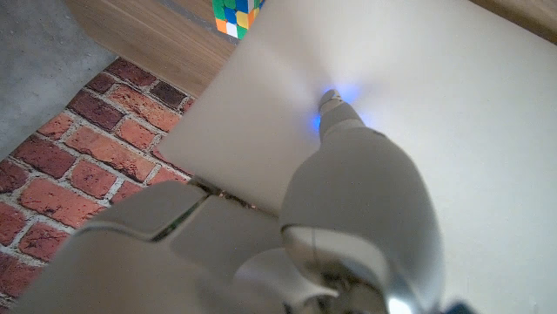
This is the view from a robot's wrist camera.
I need to know: is the foam at column 452, row 104 over 8 centimetres from the camera?
Yes
Which is closer to where the photo was taken from, the surface at column 156, row 55 or the cube at column 237, row 13?
The cube at column 237, row 13
How far from the cube at column 237, row 13 is the surface at column 189, row 59? Report lengths in cm.
25.8 centimetres
Can you measure the surface at column 218, row 61 to the foam at column 452, row 104? Report lengths in cm.
43.3 centimetres
Let me know the depth of the surface at column 189, row 59. Report lengths in cm.
46.1 centimetres
At what distance from the camera does the surface at column 411, row 95 appear? Report lengths in cm.
13.1 centimetres
Between the surface at column 156, row 55 and the surface at column 411, row 95, how far is it? Report lengths in cm.
58.5 centimetres
